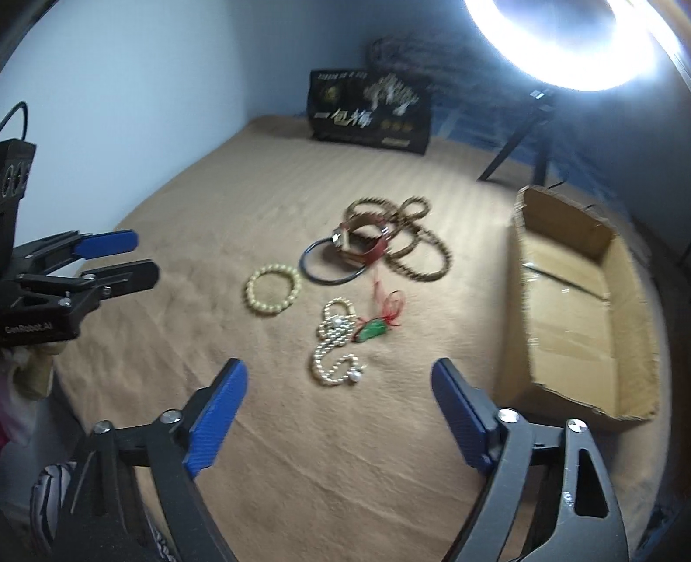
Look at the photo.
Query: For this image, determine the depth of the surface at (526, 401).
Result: 13.7 cm
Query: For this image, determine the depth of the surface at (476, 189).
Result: 36.6 cm
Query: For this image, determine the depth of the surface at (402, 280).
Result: 26.1 cm
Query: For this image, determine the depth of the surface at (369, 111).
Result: 41.7 cm
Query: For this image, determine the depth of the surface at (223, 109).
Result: 50.8 cm
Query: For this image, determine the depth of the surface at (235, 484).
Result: 14.8 cm
